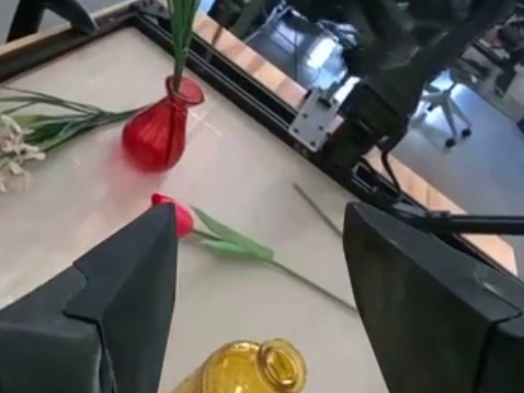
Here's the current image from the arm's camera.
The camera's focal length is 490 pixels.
Sideways move to line up with the long leaf at (216, 227), please. (Unit: inches) Answer: I'd say 0.4 inches to the left.
How far do I shift left or right to line up with the red vase at (153, 136) (inches)? Answer: I'd say 3.0 inches to the left.
How much more must the gripper move forward for its fingers to be level with the red vase at (153, 136) (inches)? Answer: I'd say 15.1 inches.
In the direction the fingers point, how far is the long leaf at (216, 227) ahead of the jaws (inches)? Answer: Roughly 14.5 inches.
In this camera frame, is the yellow vase at (249, 378) above or below where the gripper is pointing, i.e. should it move up or down? Answer: It's down.
